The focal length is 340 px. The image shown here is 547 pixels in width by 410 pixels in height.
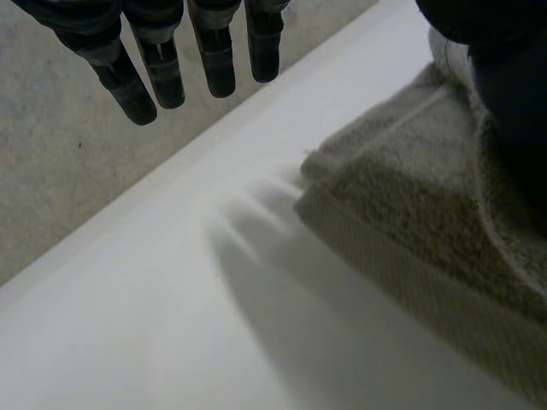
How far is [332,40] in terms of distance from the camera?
0.587 metres

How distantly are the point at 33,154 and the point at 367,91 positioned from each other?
0.489m

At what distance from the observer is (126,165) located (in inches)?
21.92

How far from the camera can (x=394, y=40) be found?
0.383 m

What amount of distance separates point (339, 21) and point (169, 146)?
1.290 feet

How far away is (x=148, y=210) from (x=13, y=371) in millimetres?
194

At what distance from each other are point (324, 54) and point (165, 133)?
0.292 meters

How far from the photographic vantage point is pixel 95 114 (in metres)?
0.519

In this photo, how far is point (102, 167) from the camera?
54.4 centimetres

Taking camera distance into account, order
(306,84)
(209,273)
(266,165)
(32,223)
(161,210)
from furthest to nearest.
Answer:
(32,223), (306,84), (161,210), (266,165), (209,273)

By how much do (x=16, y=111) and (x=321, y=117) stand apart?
0.450 meters

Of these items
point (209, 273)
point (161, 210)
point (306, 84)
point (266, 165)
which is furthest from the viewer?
point (306, 84)

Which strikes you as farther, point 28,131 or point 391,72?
point 28,131

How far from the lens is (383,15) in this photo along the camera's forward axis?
0.517 metres

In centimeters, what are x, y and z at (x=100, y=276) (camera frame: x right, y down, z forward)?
(-17.0, 6.7, 32.5)

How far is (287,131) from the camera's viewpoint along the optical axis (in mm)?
340

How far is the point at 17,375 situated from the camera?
0.269 metres

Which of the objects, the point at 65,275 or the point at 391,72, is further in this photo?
the point at 65,275

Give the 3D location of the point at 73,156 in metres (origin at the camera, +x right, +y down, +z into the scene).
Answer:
(-0.316, -0.080, 0.523)

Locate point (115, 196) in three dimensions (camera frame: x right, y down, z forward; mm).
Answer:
(-266, -20, 562)

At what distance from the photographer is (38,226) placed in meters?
0.532

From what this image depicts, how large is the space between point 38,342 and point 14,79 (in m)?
0.384

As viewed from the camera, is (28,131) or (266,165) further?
(28,131)
